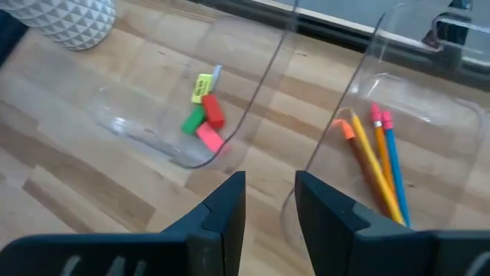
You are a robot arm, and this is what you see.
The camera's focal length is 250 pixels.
If the arm picks up objects in order from the left of the image to the right, which does it grab first, the erasers at (200, 115) or the pencils at (374, 160)?
=> The erasers
Counting pixel rows from the top of the image, which of the erasers at (200, 115) or the pencils at (374, 160) has the lower row index?
=> The erasers
Relative to the pencils at (374, 160), is a rightward gripper move in the camera view a move toward or away from it?
=> Toward
Were the erasers at (200, 115) moved across to the gripper's other side, would it appear right of the gripper in the image?
=> Yes
